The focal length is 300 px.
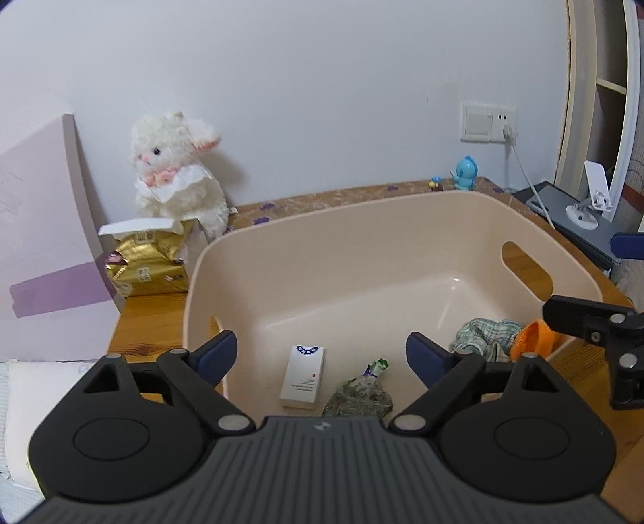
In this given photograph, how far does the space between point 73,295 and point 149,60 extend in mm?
481

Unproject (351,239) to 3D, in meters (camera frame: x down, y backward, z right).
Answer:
(-0.023, -0.289, 0.028)

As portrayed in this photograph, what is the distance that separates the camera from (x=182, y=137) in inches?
15.17

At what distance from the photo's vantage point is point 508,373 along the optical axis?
8.0 cm

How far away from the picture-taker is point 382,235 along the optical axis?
0.969ft

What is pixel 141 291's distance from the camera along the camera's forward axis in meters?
0.36

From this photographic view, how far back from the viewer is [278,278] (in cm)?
29.0

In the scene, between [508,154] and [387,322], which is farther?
[508,154]

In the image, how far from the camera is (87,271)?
449mm

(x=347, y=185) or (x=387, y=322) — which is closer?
(x=387, y=322)

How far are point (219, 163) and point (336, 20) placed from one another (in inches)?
13.22

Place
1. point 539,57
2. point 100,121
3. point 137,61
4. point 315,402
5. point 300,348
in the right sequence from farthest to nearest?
point 539,57, point 100,121, point 137,61, point 300,348, point 315,402

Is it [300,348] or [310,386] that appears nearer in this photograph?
[310,386]

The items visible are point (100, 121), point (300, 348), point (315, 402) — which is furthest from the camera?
point (100, 121)

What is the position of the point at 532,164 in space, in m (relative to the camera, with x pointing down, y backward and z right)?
(-0.262, -0.630, 0.560)

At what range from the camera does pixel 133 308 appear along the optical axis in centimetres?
35.3

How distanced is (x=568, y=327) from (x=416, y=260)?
0.22m

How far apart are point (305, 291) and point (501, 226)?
0.707 feet

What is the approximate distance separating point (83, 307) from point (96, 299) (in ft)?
0.17

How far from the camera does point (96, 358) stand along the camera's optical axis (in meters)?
0.55

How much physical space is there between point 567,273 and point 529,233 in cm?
5.8

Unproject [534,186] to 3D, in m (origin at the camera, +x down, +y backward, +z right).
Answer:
(-0.205, -0.639, 0.565)

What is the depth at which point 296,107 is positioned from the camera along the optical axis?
0.48m
